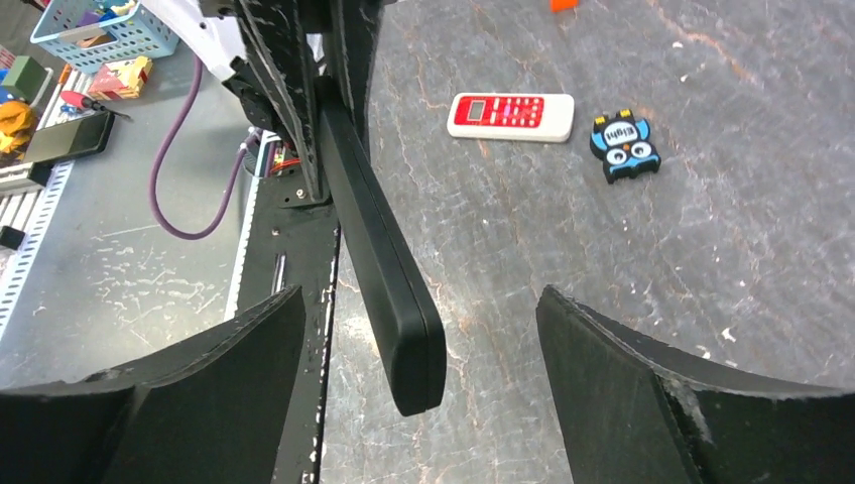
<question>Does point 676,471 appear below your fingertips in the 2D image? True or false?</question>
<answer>true</answer>
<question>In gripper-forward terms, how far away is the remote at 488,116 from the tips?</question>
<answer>0.329 metres</answer>
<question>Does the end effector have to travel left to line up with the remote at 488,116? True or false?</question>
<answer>false</answer>
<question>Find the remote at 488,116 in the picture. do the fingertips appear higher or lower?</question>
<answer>lower</answer>
